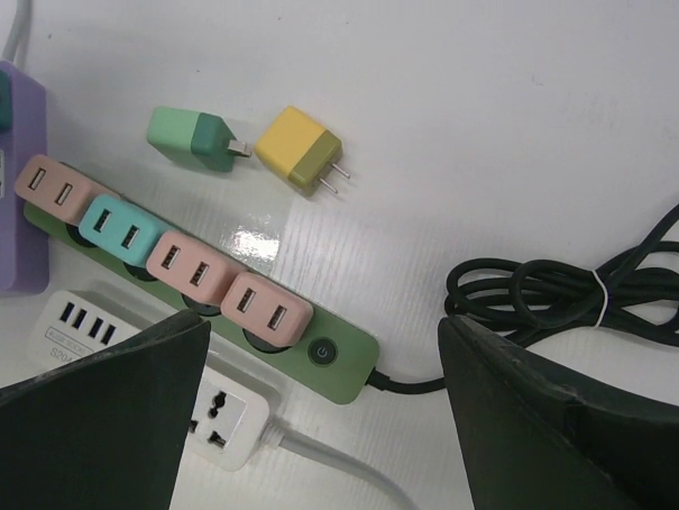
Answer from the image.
Input: Which side would I find the yellow plug at (x=295, y=146) on relative to my fingers, left or right?
Output: Easy: left.
Input: How far should I advance the hand so its fingertips are level with the teal plug at (x=193, y=139)?
Output: Estimated 15.1 cm.
Input: How far does the hand need to go straight ahead to be even with the yellow plug at (x=295, y=146)?
Output: 15.8 cm or so.
Input: Looking at the gripper, is the teal plug at (x=193, y=139) off to its left or its right?
Output: My answer: left.
